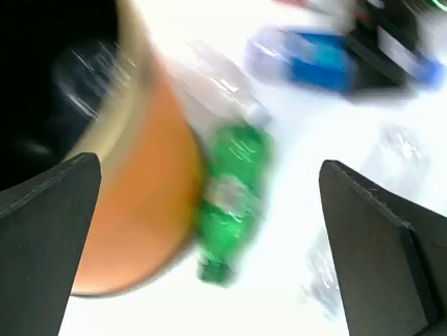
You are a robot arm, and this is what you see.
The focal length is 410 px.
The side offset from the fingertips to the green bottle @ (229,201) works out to 1.0 centimeters to the right.
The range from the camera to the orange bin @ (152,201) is 29.7 centimeters.
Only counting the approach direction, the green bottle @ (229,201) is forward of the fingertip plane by 10.1 centimeters.
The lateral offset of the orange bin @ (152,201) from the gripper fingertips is 4.6 centimeters to the left.
